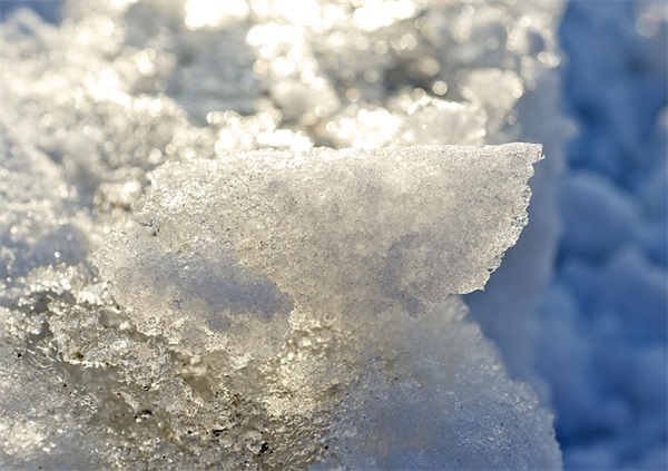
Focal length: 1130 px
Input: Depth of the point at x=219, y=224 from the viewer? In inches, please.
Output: The depth is 12.6 inches.
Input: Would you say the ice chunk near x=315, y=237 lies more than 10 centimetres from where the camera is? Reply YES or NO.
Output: YES
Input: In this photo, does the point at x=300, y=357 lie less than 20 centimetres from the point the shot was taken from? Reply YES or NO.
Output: NO
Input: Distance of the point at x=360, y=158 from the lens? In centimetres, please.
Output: Estimated at 32.1 centimetres.
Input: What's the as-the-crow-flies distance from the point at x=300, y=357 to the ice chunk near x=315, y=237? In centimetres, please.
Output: They're about 3.8 centimetres apart.
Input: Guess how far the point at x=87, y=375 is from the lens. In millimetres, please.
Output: Around 326 millimetres.
